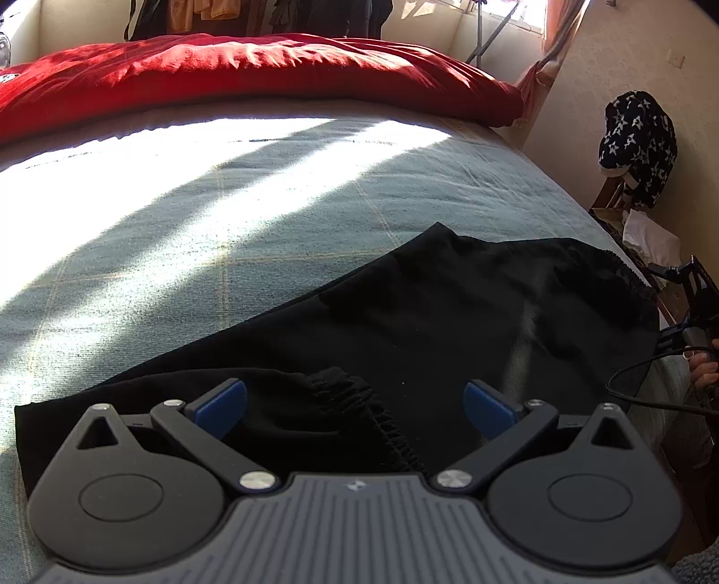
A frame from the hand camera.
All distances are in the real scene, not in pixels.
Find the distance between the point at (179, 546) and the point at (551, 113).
approximately 212.7 cm
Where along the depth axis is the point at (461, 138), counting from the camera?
approximately 65.0 cm
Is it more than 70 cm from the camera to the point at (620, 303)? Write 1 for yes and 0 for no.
0
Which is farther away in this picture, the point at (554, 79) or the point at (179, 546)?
the point at (554, 79)
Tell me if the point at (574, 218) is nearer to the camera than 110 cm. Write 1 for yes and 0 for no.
1
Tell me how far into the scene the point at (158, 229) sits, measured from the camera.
approximately 26.8 cm
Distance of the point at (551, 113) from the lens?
approximately 143.7 cm
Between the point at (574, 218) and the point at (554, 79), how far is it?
approximately 154.6 cm
